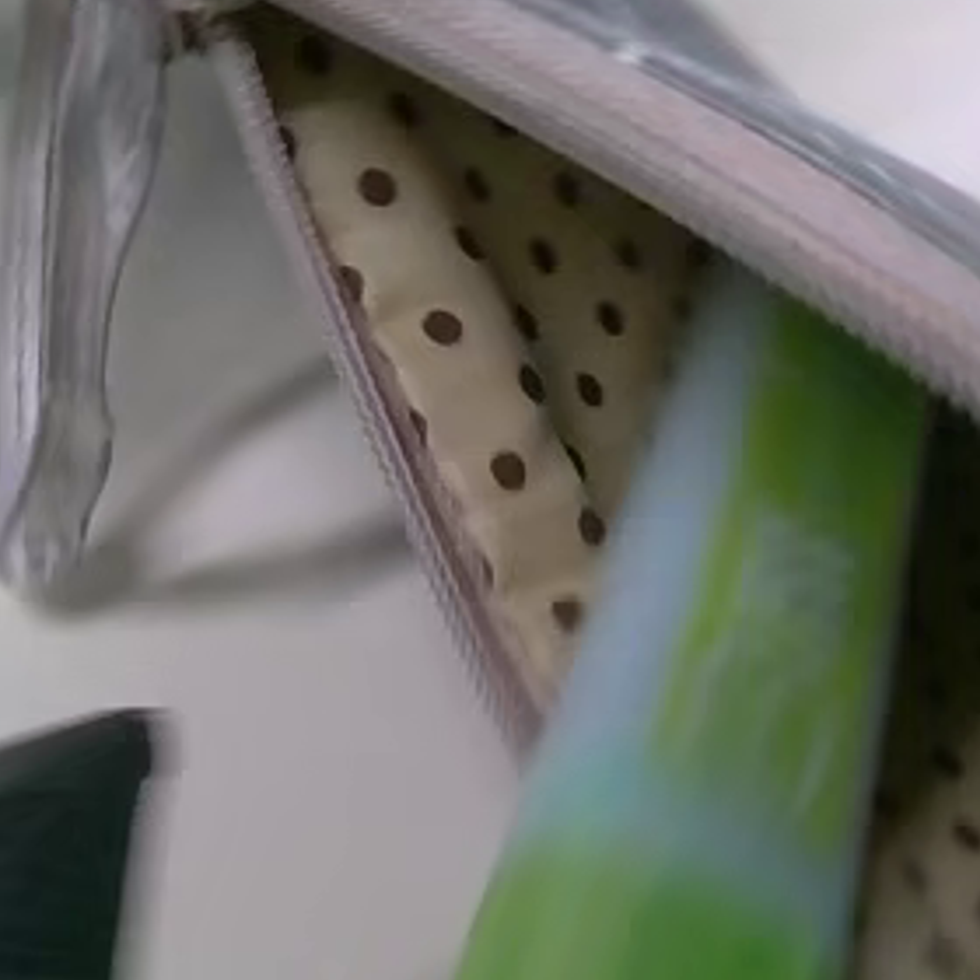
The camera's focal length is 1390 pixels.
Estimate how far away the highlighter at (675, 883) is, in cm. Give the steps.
Actual size ~ 2.3 cm
Endpoints: (513, 843), (850, 927)
Size in the image = sqrt((850 - 513)**2 + (927 - 843)**2) = 347 px
Depth = focal length * actual size / size in the image = 1390 * 2.3 / 347 = 9.2 cm
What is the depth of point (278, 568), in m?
0.166
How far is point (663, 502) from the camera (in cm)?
10.7
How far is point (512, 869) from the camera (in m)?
0.095
